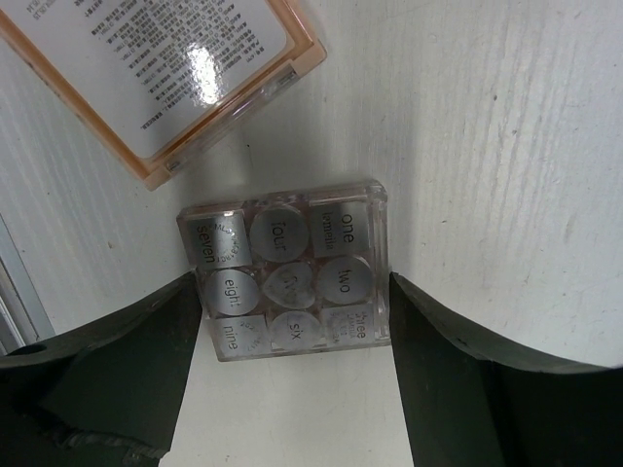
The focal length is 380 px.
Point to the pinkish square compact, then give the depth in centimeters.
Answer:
[156, 78], 10.7 centimeters

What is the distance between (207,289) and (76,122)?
7.1 centimetres

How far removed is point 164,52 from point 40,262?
0.097m

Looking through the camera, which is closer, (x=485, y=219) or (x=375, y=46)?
(x=375, y=46)

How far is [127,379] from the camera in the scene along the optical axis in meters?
0.086

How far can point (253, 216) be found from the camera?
0.128m

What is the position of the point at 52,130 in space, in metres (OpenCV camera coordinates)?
(-0.085, -0.036, 0.124)

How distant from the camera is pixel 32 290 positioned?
0.499ft

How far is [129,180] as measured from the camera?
13.2 cm

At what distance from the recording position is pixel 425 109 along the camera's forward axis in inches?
4.81

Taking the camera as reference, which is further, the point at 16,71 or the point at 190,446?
the point at 190,446

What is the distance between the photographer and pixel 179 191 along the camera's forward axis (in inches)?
5.26

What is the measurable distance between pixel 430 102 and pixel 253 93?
5.6 cm

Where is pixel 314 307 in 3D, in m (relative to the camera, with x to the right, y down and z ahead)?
(0.001, 0.026, 0.143)

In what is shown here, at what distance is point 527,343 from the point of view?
0.543 feet

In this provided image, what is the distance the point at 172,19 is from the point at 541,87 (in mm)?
112

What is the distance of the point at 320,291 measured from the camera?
140 mm

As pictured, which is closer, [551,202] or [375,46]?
[375,46]

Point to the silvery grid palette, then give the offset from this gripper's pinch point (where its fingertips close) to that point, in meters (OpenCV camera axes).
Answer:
(286, 273), offset (-0.003, -0.004, -0.013)
